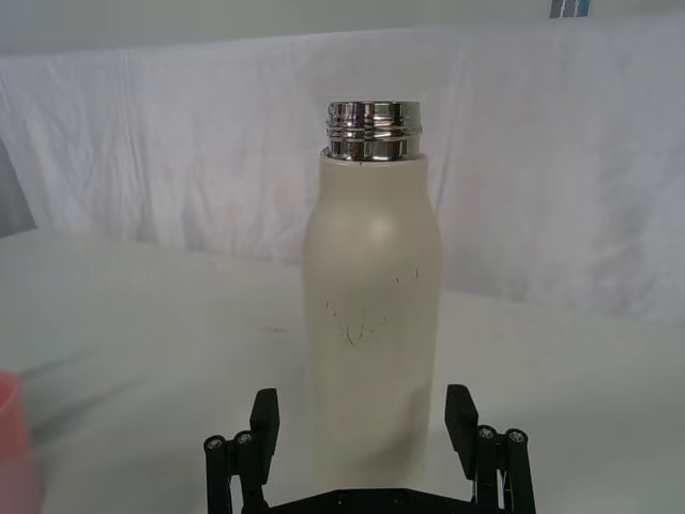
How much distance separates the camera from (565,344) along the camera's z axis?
41.6 cm

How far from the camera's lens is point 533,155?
1.607ft

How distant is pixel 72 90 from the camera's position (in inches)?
28.81

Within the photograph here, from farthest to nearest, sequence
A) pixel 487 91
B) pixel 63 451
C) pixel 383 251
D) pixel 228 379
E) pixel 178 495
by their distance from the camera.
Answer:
pixel 487 91, pixel 228 379, pixel 63 451, pixel 178 495, pixel 383 251

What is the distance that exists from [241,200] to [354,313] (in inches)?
21.28

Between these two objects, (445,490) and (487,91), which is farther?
(487,91)

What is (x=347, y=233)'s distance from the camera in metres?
0.170

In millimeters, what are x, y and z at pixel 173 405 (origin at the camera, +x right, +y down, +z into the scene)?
(-138, 113, 335)

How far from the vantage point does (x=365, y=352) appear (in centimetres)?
18.2

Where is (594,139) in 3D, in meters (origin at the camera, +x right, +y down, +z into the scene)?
(0.275, -0.137, 0.462)

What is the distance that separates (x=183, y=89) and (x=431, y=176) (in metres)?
0.409

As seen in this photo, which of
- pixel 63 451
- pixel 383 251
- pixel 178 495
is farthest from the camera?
pixel 63 451

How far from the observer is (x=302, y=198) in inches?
24.77

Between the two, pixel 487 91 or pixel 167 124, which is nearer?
pixel 487 91

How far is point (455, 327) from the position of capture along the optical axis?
452mm

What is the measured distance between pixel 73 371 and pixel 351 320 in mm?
331

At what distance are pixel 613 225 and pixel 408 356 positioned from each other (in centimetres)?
41.7

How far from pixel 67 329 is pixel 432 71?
0.507m

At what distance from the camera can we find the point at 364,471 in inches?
8.05

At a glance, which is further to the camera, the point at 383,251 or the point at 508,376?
the point at 508,376

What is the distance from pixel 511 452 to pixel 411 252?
0.080m

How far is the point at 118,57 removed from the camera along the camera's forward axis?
0.679 metres

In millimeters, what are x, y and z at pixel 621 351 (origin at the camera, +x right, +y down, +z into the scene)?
(264, 85, 401)
